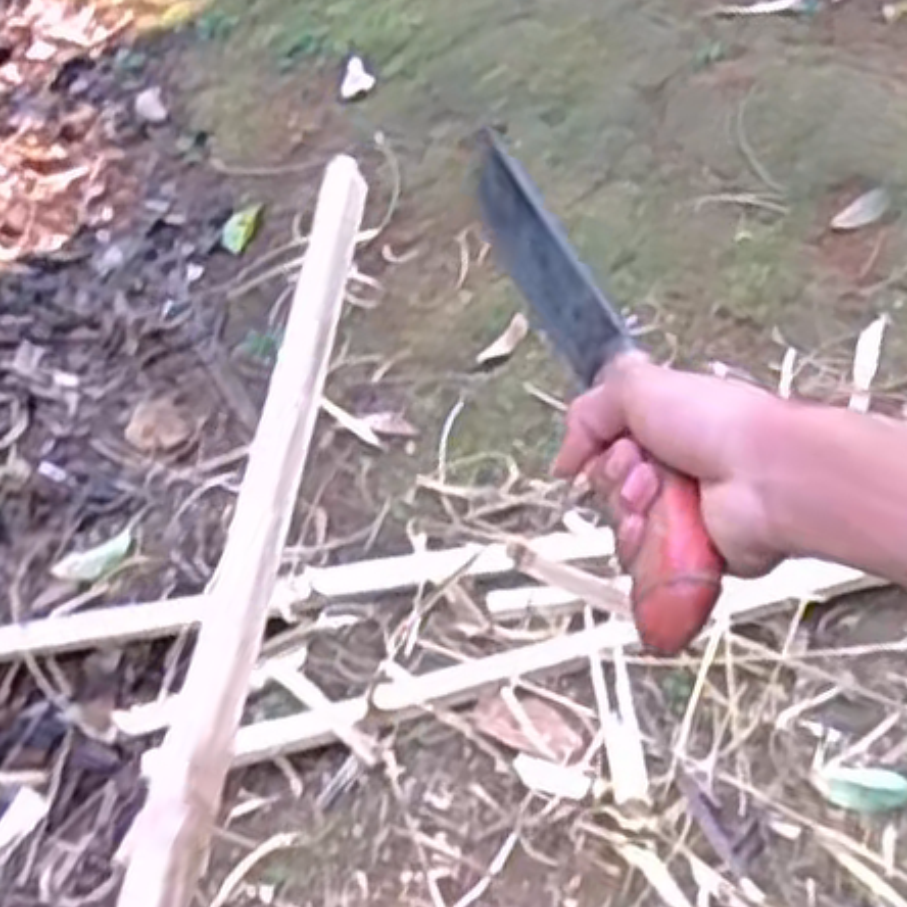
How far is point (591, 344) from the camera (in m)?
0.604
